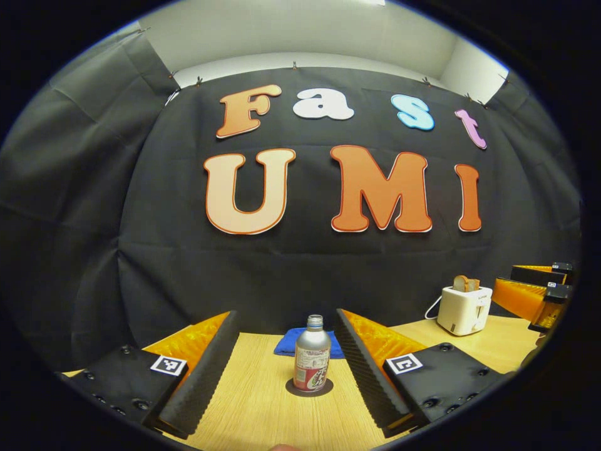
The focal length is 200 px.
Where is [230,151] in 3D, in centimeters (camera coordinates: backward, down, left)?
(-70.5, -33.1, 26.9)

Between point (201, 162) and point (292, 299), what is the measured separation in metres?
0.690

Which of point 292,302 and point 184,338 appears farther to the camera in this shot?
point 292,302

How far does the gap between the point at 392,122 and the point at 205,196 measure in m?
0.815

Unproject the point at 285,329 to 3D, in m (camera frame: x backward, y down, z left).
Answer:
(-0.633, 0.422, 0.046)

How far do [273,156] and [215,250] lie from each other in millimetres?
429

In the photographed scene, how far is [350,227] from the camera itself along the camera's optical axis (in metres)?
0.627

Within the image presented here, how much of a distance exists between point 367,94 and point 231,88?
2.187ft

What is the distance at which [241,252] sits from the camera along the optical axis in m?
0.650

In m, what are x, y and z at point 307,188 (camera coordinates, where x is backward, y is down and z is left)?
(-0.659, -0.141, -0.023)

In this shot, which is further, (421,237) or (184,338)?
(421,237)

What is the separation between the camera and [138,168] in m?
0.652

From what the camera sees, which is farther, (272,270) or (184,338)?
(272,270)

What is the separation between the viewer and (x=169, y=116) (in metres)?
0.727

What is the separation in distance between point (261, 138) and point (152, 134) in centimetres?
59.1

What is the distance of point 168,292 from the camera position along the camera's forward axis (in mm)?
632

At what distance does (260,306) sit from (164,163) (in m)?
0.777

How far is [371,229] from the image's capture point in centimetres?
62.9

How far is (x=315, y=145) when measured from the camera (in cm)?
67.9

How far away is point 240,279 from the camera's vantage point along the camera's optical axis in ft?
2.112

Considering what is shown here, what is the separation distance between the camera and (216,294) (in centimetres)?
64.3
